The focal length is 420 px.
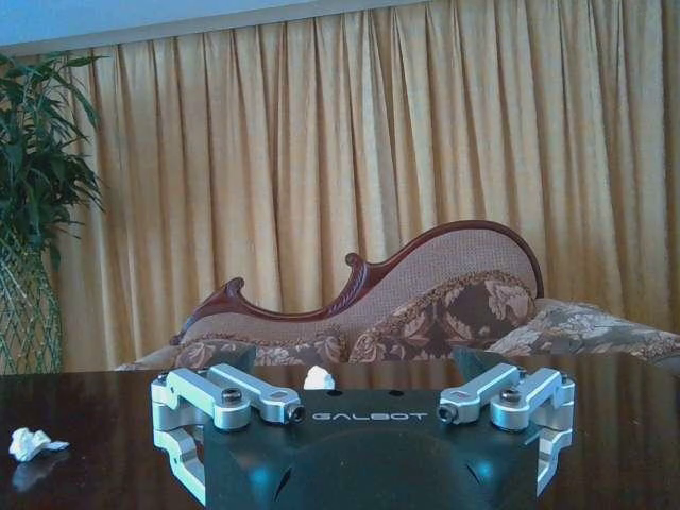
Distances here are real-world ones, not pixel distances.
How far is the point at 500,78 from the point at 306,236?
141.4cm

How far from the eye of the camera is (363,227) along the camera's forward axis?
239.1cm

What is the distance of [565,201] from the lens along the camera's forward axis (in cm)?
230.2

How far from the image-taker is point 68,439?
48.7 cm

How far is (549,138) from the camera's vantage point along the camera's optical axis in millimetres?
2289

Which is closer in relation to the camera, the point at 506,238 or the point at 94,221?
the point at 506,238

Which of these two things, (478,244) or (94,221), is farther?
(94,221)

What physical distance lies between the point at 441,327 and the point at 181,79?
2.10 metres

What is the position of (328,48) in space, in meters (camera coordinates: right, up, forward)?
(-0.039, 1.215, 2.398)

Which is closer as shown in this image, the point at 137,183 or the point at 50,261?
the point at 50,261

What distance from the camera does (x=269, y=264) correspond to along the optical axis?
243.8cm

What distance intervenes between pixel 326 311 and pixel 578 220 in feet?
5.01

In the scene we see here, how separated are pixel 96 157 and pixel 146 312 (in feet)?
3.31

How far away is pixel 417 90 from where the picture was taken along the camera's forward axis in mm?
2345

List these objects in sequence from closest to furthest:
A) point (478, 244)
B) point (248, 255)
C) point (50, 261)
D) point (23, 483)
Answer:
point (23, 483) → point (478, 244) → point (50, 261) → point (248, 255)

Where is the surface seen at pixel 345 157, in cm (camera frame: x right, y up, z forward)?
(5.9, 57.2, 237.9)

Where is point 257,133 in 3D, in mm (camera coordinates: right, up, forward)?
(-457, 729, 2432)

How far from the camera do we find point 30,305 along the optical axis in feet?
6.21

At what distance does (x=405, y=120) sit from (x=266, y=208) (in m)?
0.95

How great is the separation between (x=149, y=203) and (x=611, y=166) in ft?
8.73

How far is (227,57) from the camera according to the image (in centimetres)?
247.0

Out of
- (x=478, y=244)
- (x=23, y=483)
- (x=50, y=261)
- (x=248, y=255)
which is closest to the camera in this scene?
(x=23, y=483)

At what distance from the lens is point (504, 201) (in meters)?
2.33
